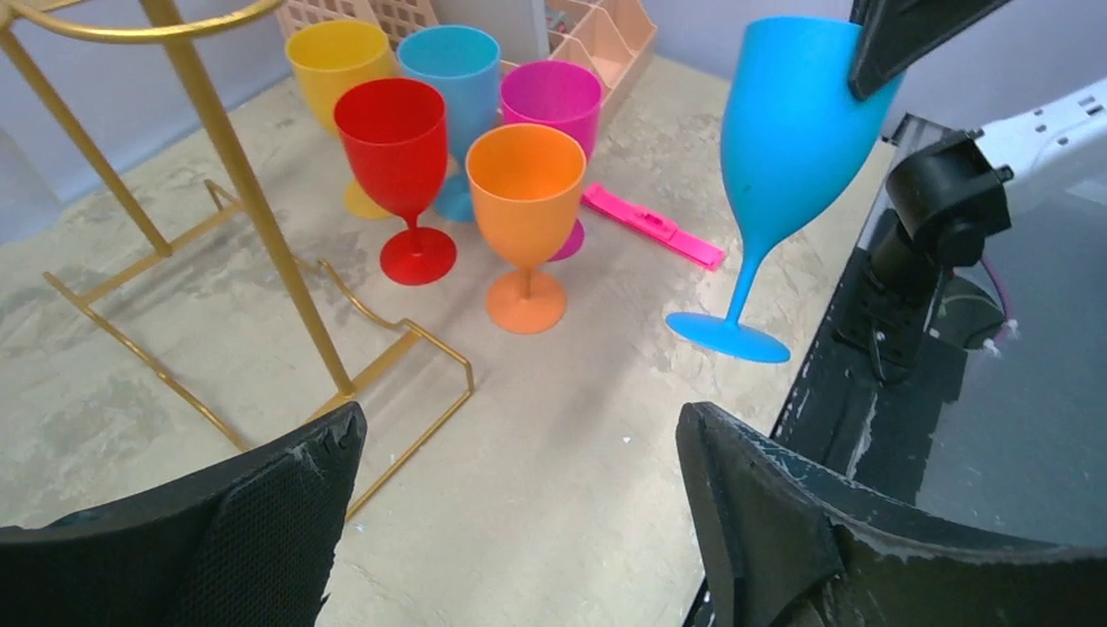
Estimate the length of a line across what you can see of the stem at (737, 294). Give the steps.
Real size ≈ 4.2 cm
Opposite edges: (727, 321), (755, 252)
Size in pixels = sqrt((755 - 727)^2 + (321 - 252)^2) = 74 px
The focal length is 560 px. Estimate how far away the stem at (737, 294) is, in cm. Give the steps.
Distance from the camera = focal length * real size / size in pixels = 560 * 4.2 / 74 = 31.8 cm
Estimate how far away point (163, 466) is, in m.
0.421
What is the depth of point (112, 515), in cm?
7.6
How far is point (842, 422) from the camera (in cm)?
46.3
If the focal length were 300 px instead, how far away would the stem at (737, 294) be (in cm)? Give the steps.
Distance from the camera = focal length * real size / size in pixels = 300 * 4.2 / 74 = 17.0 cm
